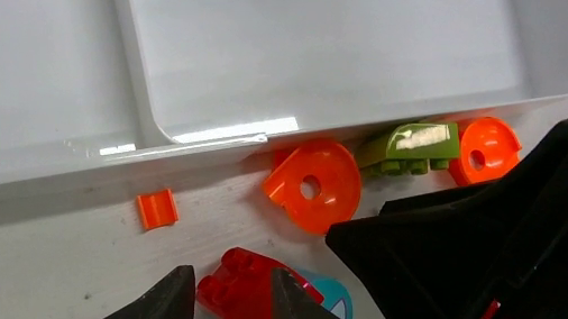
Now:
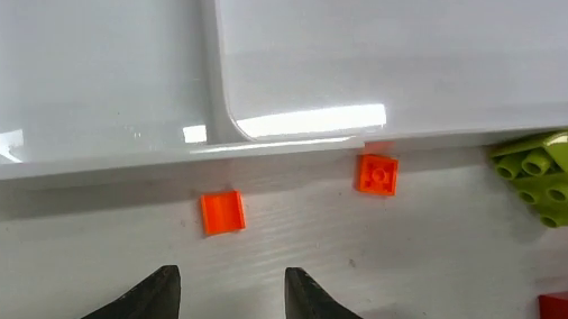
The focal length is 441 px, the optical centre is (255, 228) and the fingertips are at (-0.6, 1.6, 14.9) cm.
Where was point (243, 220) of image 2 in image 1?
[175, 214]
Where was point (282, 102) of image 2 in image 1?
[199, 111]
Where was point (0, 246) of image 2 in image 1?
out of view
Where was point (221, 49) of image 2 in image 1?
[145, 69]
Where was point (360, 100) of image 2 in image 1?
[263, 105]
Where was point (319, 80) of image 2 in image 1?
[228, 90]
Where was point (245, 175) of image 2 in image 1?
[174, 174]
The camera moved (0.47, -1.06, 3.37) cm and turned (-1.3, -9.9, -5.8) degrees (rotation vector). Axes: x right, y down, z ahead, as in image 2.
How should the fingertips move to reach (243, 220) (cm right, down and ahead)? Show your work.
Match in image 1: (175, 214)
Lens distortion: small
Corrected for the turn = (175, 214) rotated by (1.3, 9.9, 5.8) degrees = (254, 200)
Shift in y = 200 - 220 = -20 px
Pixels from centre = 200 - 228 = -28 px
Depth = (focal length * move down - pixels from centre * move ahead) / shift = (441 * (-1.06) - (-28) * 3.37) / (-20) = (-467.46 - (-94.36)) / (-20) = -373.1 / (-20) = 18.7 cm
Right of the camera = (x - centre x) * depth / focal length = (243 - 255) * 18.7 / 441 = -0.5 cm
Down from the camera = (y - centre y) * depth / focal length = (220 - 228) * 18.7 / 441 = -0.3 cm
From the fingertips = (right, down, depth) - fingertips = (-0.5, -0.3, 18.7) - (-0.6, 1.6, 14.9) = (0.1, -1.9, 3.8) cm
Would the fingertips close on that exact spot? no
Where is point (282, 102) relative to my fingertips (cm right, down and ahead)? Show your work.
Match in image 1: (199, 111)
Lens distortion: small
Corrected for the turn = (199, 111) rotated by (1.3, 9.9, 5.8) degrees = (288, 100)
Shift in x = 288 - 282 = 6 px, too small to triangulate
Estimated depth ≈ 18.2 cm
Right of the camera = (x - centre x) * depth / focal length = (282 - 255) * 18.2 / 441 = 1.1 cm
Down from the camera = (y - centre y) * depth / focal length = (102 - 228) * 18.2 / 441 = -5.2 cm
From the fingertips = (right, down, depth) - fingertips = (1.1, -5.2, 18.2) - (-0.6, 1.6, 14.9) = (1.7, -6.8, 3.3) cm
Would the fingertips close on that exact spot? no
